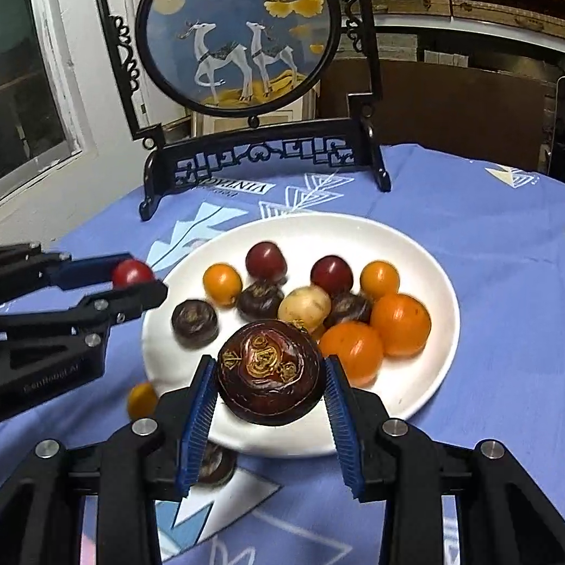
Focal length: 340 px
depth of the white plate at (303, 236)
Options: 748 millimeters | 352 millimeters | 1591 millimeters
352 millimeters
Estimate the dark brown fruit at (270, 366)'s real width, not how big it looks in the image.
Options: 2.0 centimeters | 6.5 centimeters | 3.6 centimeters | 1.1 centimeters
3.6 centimeters
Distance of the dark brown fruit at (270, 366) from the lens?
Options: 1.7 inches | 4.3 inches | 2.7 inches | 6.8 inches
4.3 inches
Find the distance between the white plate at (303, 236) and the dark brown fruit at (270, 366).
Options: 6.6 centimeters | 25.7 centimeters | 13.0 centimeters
25.7 centimeters
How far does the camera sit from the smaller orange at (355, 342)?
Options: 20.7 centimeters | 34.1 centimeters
20.7 centimeters
